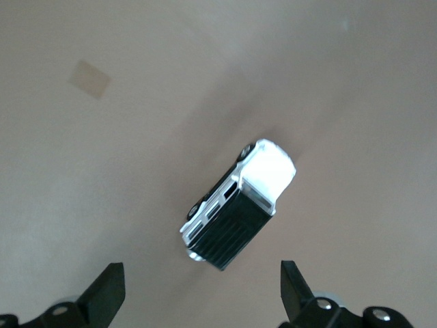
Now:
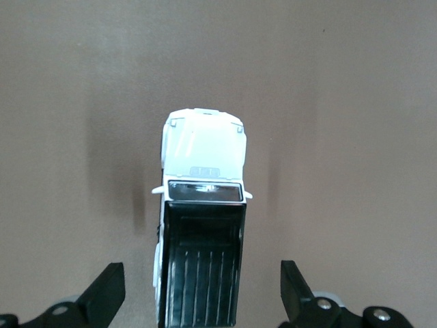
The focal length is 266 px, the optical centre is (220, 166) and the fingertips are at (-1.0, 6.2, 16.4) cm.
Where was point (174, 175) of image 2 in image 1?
[247, 176]
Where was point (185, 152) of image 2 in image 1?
[258, 168]
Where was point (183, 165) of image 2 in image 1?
[253, 175]
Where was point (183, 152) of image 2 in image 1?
[257, 167]
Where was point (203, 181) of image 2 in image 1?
[258, 190]
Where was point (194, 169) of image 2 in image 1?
[257, 181]
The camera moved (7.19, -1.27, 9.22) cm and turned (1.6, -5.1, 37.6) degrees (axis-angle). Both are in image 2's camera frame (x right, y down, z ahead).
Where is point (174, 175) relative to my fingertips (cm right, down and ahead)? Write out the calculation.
Same point in image 1: (247, 176)
Lens distortion: small
Corrected for the turn = (247, 176) rotated by (-1.6, 5.1, -37.6) degrees = (272, 157)
Shift in x = 272 - 174 = 98 px
Pixels from centre = 272 - 220 = 52 px
Depth = (focal length * move right - pixels from centre * move ahead) / shift = (266 * 7.19 - 52 * 9.22) / 98 = (1912.54 - 479.44) / 98 = 1433.1 / 98 = 14.6 cm
Right of the camera = (x - centre x) * depth / focal length = (174 - 220) * 14.6 / 266 = -2.5 cm
Down from the camera = (y - centre y) * depth / focal length = (175 - 166) * 14.6 / 266 = 0.5 cm
From the fingertips = (right, down, depth) - fingertips = (-2.5, 0.5, 14.6) - (-1.0, 6.2, 16.4) = (-1.5, -5.7, -1.8) cm
Between the fingers? no
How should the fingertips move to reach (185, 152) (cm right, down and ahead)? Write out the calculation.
Same point in image 1: (258, 168)
Lens distortion: small
Corrected for the turn = (258, 168) rotated by (-1.6, 5.1, -37.6) degrees = (276, 143)
Shift in x = 276 - 185 = 91 px
Pixels from centre = 276 - 220 = 56 px
Depth = (focal length * move right - pixels from centre * move ahead) / shift = (266 * 7.19 - 56 * 9.22) / 91 = (1912.54 - 516.32) / 91 = 1396.22 / 91 = 15.3 cm
Right of the camera = (x - centre x) * depth / focal length = (185 - 220) * 15.3 / 266 = -2.0 cm
Down from the camera = (y - centre y) * depth / focal length = (152 - 166) * 15.3 / 266 = -0.8 cm
From the fingertips = (right, down, depth) - fingertips = (-2.0, -0.8, 15.3) - (-1.0, 6.2, 16.4) = (-1.0, -7.0, -1.1) cm
Between the fingers? no
